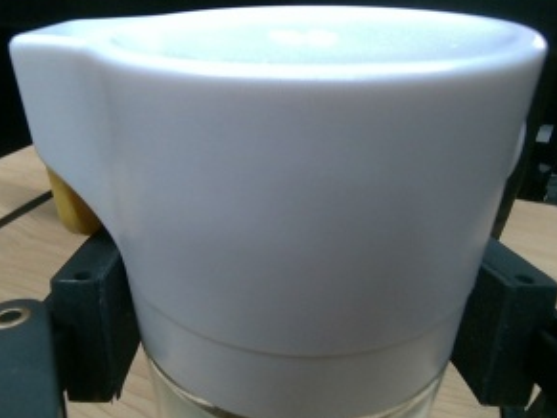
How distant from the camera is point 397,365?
0.064 metres

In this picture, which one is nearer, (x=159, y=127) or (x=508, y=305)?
(x=159, y=127)

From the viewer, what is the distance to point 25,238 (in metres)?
0.352

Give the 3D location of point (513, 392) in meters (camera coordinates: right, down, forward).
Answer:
(0.041, 0.032, 0.076)

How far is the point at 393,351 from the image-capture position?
62 mm

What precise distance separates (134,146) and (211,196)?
0.46 inches

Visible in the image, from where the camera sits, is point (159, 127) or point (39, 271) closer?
point (159, 127)

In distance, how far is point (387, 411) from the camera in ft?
0.228

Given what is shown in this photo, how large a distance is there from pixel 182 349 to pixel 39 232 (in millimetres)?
359

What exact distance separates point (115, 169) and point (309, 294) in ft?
0.101

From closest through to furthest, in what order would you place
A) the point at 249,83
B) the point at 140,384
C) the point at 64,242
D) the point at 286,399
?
the point at 249,83 → the point at 286,399 → the point at 140,384 → the point at 64,242

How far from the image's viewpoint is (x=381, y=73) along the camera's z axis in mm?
41

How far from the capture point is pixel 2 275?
0.309 metres

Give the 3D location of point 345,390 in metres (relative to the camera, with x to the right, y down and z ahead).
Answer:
(0.010, 0.027, 0.062)

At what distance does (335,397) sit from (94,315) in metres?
0.040

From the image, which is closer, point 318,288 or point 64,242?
point 318,288

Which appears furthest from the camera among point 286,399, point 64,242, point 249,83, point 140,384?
point 64,242

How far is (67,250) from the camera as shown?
0.340 metres

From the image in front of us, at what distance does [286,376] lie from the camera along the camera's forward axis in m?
0.060

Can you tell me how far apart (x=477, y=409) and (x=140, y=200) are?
24.9 cm

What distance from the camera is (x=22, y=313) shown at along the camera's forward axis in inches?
2.47

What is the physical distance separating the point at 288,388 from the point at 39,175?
0.485 m

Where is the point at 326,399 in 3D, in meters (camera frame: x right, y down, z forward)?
(0.007, 0.028, 0.063)
